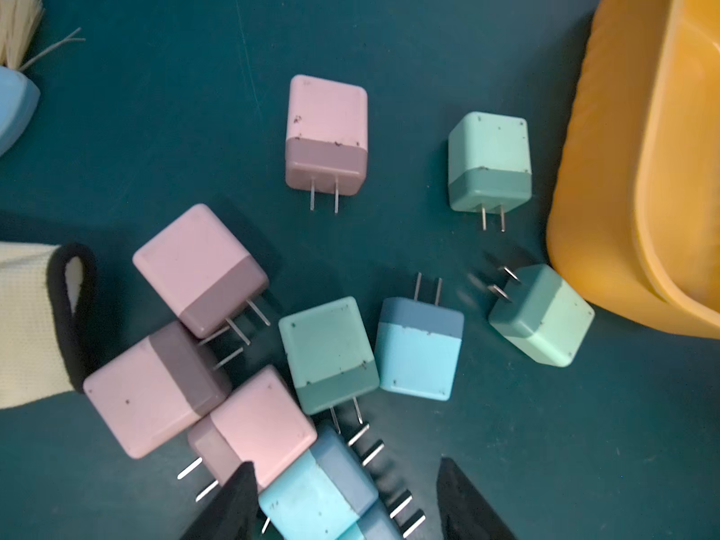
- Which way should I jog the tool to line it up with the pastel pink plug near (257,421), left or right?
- left
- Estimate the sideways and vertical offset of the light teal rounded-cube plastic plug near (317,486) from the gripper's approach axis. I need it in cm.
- left by 1.4 centimetres, then down by 5.5 centimetres
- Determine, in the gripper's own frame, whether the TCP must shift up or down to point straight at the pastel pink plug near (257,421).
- down
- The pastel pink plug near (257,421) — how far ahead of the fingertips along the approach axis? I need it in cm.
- 3.5 centimetres
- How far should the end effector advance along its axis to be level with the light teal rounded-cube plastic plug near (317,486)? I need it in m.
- 0.025 metres
